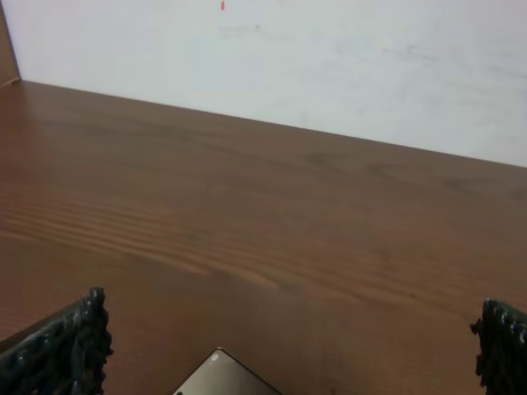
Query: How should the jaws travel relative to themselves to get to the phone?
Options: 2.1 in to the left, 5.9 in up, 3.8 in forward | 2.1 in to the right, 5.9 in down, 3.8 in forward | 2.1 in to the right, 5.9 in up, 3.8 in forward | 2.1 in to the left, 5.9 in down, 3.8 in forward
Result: 2.1 in to the left, 5.9 in down, 3.8 in forward
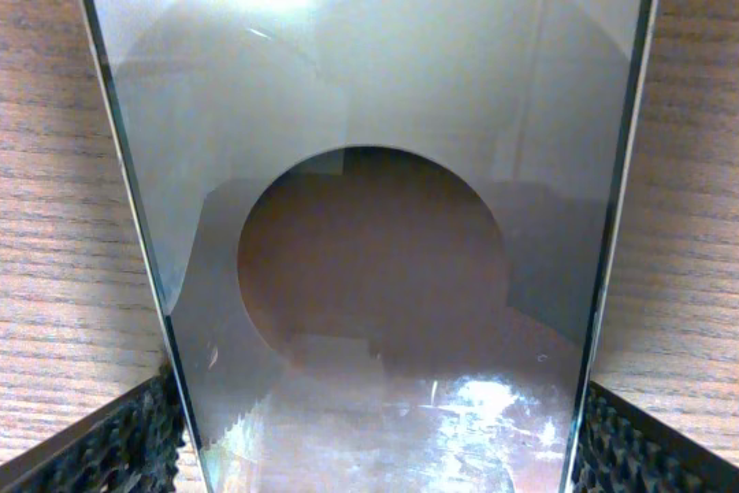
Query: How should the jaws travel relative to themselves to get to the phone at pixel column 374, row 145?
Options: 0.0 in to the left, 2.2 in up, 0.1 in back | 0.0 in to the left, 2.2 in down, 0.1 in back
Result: 0.0 in to the left, 2.2 in up, 0.1 in back
